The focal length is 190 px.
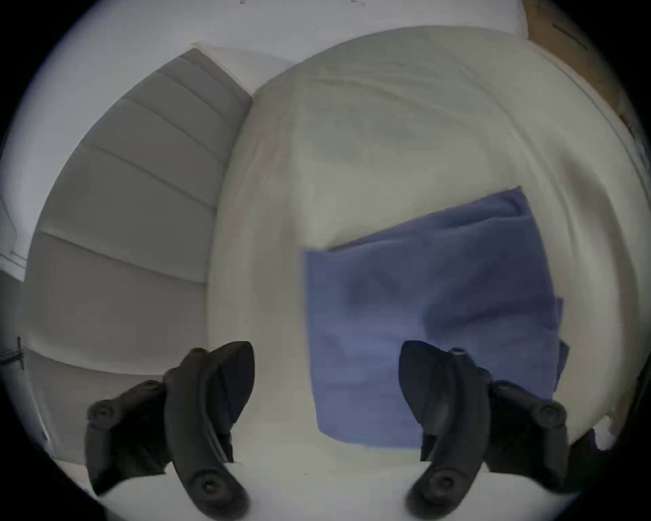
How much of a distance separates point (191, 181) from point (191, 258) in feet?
0.526

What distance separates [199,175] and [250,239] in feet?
0.761

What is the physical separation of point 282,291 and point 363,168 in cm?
16.8

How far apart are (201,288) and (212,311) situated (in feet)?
0.164

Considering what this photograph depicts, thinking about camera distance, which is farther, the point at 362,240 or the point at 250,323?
the point at 250,323

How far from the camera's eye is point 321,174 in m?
0.224

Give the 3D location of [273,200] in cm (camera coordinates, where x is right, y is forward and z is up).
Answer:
(-7.1, 25.1, 8.3)

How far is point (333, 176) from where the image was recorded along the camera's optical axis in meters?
0.215

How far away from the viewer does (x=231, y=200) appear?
30.4cm

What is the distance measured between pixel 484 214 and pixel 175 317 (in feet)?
1.331

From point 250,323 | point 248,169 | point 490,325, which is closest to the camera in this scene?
point 490,325

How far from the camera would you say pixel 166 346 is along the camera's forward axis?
0.658 ft

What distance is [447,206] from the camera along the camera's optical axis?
0.153 m

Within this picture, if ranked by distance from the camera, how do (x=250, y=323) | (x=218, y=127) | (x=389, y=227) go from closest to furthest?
(x=389, y=227)
(x=250, y=323)
(x=218, y=127)

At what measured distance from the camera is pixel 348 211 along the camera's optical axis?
19.7cm

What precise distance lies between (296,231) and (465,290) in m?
0.184

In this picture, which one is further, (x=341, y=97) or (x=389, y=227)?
(x=341, y=97)

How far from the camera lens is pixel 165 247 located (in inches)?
9.51

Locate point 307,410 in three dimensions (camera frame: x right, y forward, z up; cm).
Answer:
(-2.0, 16.8, -16.1)

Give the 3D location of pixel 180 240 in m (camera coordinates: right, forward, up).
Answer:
(-0.249, 0.270, 0.036)

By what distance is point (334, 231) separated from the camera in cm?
19.8

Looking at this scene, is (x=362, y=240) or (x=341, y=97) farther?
(x=341, y=97)

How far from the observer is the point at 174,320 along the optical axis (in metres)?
0.226
